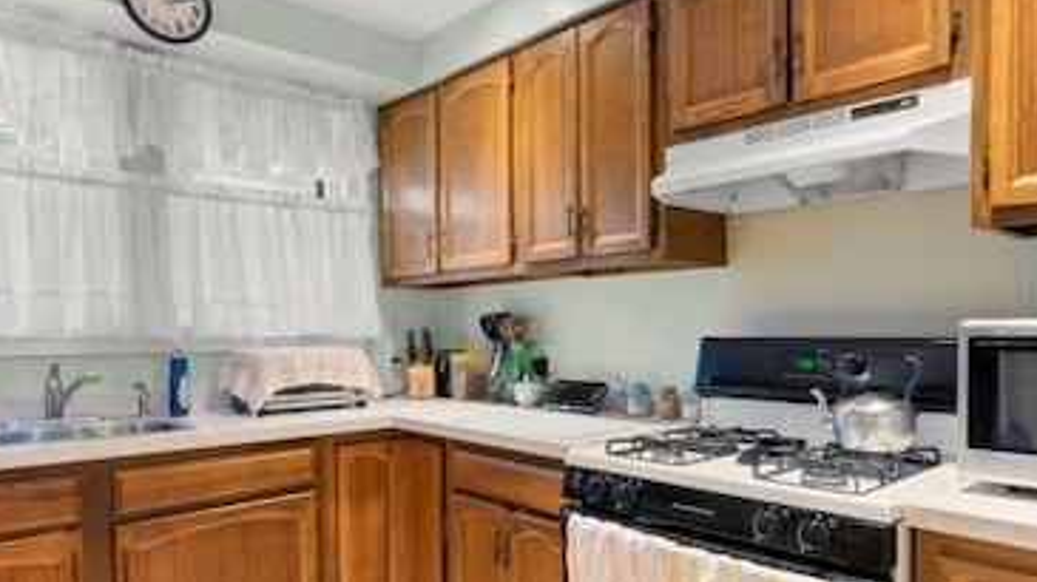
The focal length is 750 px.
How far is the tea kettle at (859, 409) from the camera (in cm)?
174.7
